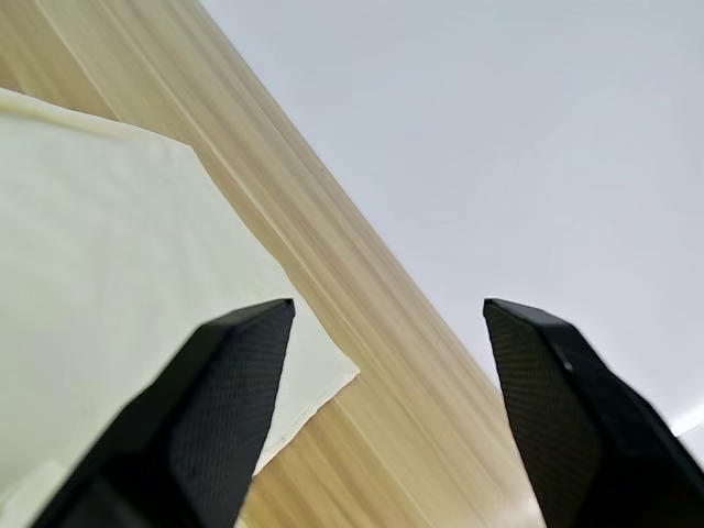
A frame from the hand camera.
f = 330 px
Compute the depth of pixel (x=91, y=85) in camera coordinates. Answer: The camera sees pixel (x=91, y=85) at a depth of 11.9 inches.
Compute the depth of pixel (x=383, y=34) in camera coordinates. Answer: The camera sees pixel (x=383, y=34) at a depth of 19.6 inches.
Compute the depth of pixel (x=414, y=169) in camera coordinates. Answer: The camera sees pixel (x=414, y=169) at a depth of 21.5 inches.
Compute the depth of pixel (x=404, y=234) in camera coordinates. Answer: The camera sees pixel (x=404, y=234) at a depth of 22.6 inches.
